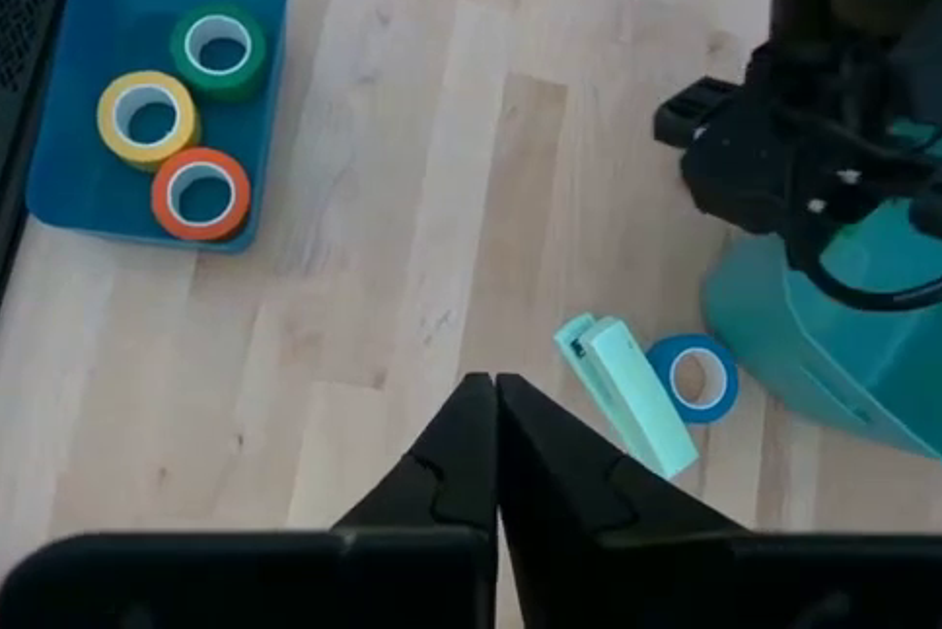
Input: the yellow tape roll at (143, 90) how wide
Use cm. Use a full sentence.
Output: The yellow tape roll at (143, 90) measures 6.1 cm across.
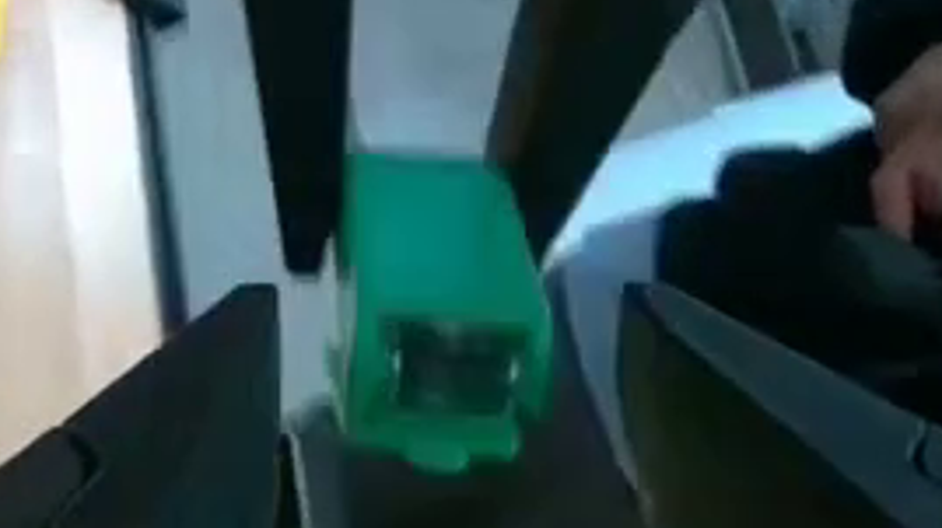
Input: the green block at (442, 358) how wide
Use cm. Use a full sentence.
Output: The green block at (442, 358) measures 1.8 cm across.
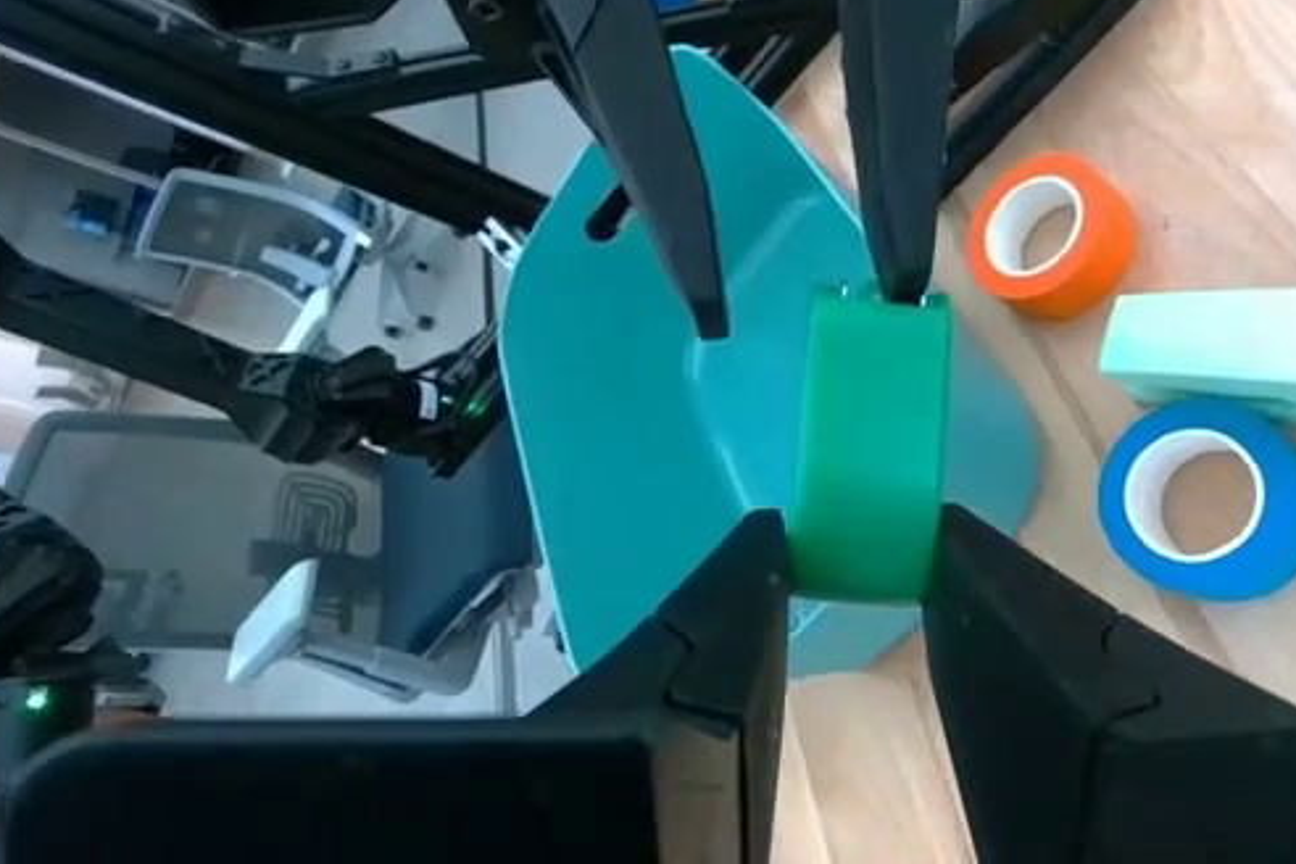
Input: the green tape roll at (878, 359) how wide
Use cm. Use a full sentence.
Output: The green tape roll at (878, 359) measures 1.6 cm across.
